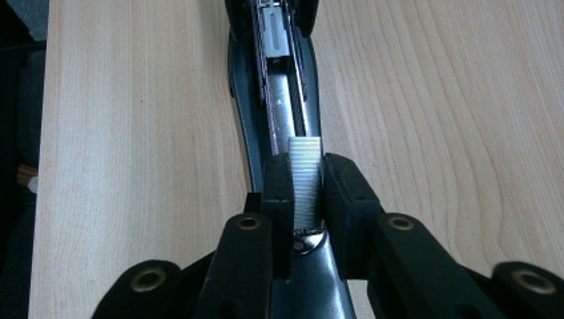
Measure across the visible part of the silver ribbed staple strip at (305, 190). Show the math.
Actual size: about 3.3 cm
Edges: (305, 137), (305, 227)
Size in the image = 227 - 137 = 90 px
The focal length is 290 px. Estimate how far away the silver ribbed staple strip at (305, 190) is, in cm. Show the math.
Distance from the camera = focal length * actual size / size in the image = 290 * 3.3 / 90 = 10.6 cm
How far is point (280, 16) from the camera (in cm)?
14.5
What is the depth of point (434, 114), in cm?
17.9
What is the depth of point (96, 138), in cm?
16.7
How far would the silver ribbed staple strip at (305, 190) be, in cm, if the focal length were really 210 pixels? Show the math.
Distance from the camera = focal length * actual size / size in the image = 210 * 3.3 / 90 = 7.7 cm
